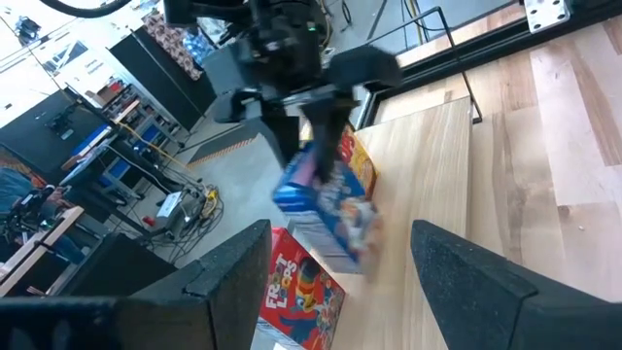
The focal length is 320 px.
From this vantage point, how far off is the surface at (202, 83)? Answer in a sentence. The camera sees the surface at (202, 83) at a depth of 537.2 cm.
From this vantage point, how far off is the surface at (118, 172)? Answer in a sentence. The camera sees the surface at (118, 172) at a depth of 376.4 cm.
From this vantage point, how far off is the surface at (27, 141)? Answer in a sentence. The camera sees the surface at (27, 141) at a depth of 235.8 cm.
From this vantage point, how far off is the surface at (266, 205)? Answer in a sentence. The camera sees the surface at (266, 205) at a depth of 235.4 cm.
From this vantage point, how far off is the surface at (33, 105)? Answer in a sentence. The camera sees the surface at (33, 105) at a depth of 239.7 cm.
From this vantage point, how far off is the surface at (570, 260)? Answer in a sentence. The camera sees the surface at (570, 260) at a depth of 27.8 cm.
